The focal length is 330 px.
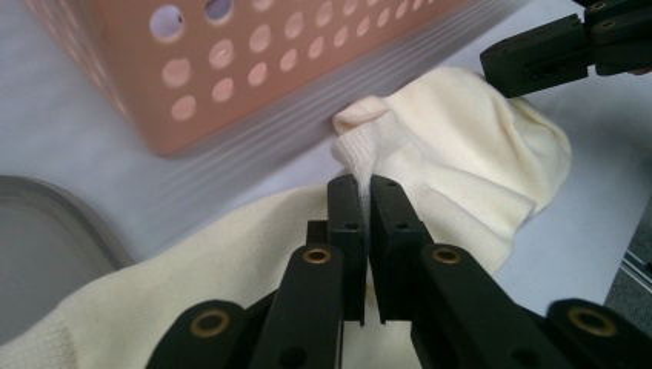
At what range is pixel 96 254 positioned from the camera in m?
0.099

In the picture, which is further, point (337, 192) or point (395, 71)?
point (395, 71)

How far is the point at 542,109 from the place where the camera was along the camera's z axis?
0.181 metres

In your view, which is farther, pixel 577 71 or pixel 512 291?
pixel 577 71

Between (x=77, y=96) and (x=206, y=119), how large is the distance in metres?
0.055

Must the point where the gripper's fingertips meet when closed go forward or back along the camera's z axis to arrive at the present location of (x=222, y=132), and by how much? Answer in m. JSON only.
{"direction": "forward", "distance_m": 0.020}

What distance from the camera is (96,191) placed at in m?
0.110

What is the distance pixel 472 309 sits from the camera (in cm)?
5.3

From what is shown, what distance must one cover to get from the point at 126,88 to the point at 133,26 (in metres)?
0.021

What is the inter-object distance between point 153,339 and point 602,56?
0.582 feet

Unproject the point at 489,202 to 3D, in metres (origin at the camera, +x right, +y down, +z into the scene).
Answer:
(0.061, 0.007, 0.122)

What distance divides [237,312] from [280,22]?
0.301ft

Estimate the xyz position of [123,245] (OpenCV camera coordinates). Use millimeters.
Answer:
(-63, 19, 103)

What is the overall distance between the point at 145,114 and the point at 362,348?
3.60 inches

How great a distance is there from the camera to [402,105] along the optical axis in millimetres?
155

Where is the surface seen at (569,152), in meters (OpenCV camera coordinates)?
(0.121, -0.015, 0.163)

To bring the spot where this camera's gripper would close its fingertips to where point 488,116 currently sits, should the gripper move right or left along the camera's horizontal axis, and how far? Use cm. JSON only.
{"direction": "right", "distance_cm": 6.3}

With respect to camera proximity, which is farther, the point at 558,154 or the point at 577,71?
the point at 558,154

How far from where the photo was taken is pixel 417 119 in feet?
0.495

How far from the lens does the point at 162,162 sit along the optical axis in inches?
4.74

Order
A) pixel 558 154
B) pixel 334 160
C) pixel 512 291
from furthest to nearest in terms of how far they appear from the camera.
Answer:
pixel 558 154
pixel 334 160
pixel 512 291

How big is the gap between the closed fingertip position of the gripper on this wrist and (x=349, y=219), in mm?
36

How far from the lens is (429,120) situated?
151mm

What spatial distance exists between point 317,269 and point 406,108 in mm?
112

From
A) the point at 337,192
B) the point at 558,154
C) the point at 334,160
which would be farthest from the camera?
the point at 558,154

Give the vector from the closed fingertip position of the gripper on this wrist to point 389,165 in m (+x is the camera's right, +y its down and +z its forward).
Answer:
(0.013, -0.013, 0.007)

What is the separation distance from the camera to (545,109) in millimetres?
182
